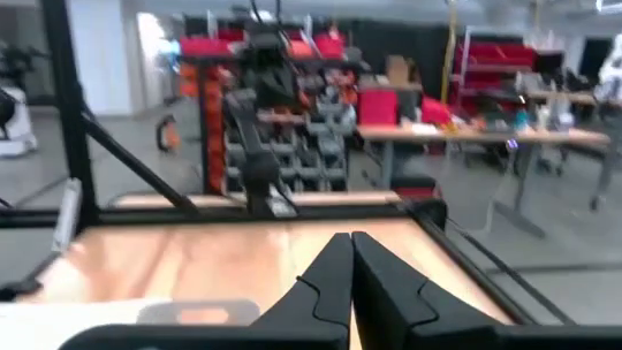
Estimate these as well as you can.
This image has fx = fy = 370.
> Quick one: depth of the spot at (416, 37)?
154.1 in
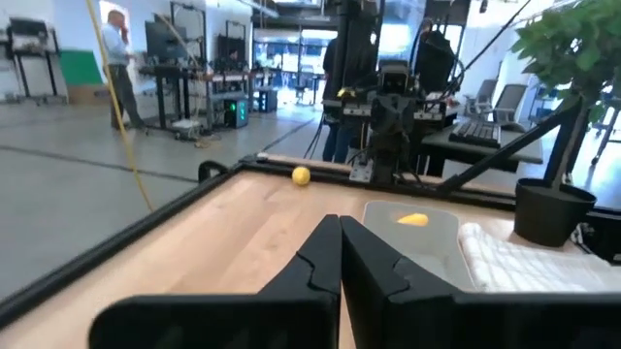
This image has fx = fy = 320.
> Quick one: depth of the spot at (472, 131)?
45.3 in
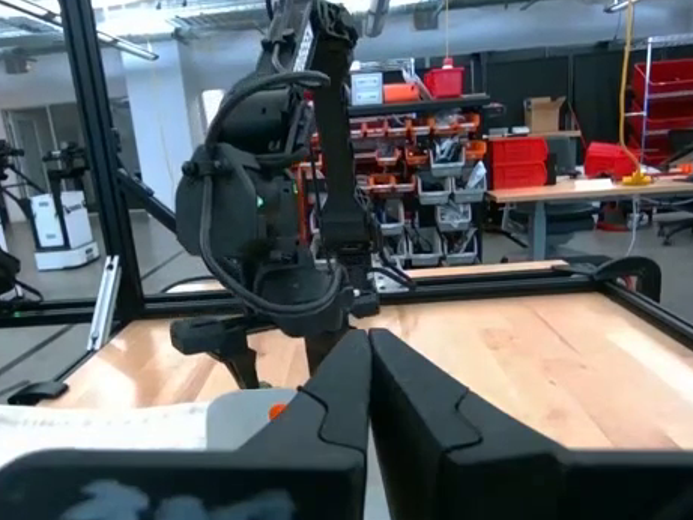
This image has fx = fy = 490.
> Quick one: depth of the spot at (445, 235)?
86.2 in
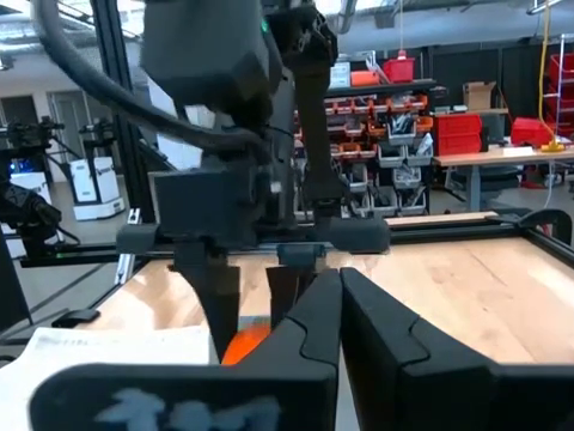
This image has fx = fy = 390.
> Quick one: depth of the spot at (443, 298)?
19.7 in
